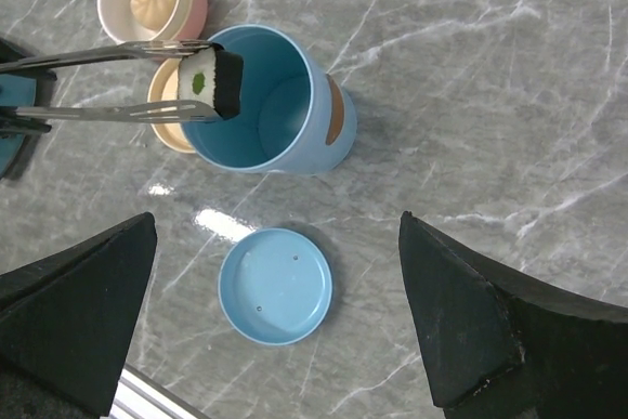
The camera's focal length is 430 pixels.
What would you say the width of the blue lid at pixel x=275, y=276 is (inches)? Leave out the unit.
4.4

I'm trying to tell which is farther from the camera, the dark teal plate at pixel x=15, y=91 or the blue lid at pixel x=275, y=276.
dark teal plate

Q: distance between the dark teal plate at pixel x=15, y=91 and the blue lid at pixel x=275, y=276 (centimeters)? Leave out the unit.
43.1

